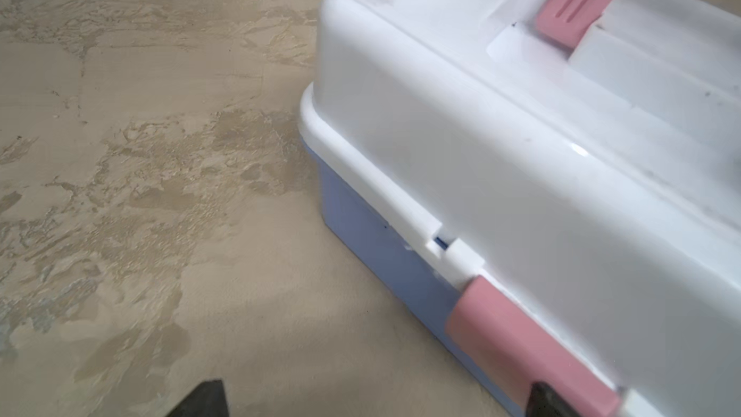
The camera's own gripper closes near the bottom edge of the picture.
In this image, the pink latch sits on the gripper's right.
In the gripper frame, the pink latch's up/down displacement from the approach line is 0.005 m up.
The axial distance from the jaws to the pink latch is 0.018 m.
